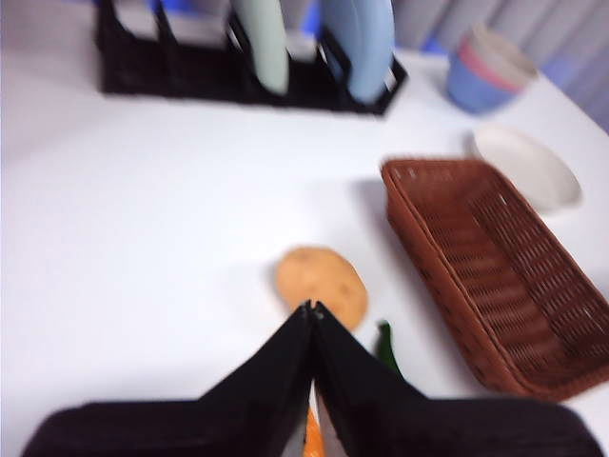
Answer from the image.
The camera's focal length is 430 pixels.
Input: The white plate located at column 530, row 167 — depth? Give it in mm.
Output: About 744 millimetres from the camera.
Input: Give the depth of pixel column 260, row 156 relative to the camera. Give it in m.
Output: Around 0.517 metres.
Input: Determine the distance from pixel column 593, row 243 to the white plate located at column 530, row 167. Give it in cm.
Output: About 16.3 centimetres apart.
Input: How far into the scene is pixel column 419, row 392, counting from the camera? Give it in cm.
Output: It's 8.1 centimetres away.
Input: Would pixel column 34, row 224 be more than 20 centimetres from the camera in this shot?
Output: Yes
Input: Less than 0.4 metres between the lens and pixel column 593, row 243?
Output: No
